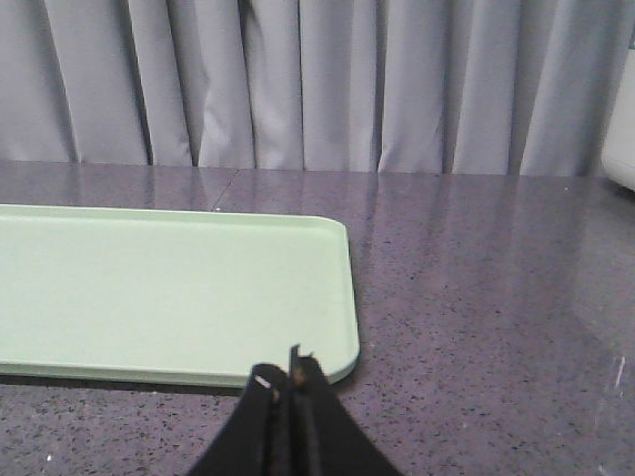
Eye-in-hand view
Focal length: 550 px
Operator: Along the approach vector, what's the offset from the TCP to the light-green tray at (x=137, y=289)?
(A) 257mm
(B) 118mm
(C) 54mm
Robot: A
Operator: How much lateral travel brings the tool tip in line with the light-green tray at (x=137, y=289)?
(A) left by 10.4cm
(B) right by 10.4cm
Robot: A
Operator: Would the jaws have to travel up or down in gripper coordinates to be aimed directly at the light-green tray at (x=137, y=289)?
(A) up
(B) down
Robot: B
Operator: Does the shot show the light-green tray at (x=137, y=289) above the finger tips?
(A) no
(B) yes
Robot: B
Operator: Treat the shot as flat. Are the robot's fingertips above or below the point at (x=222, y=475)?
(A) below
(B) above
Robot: B
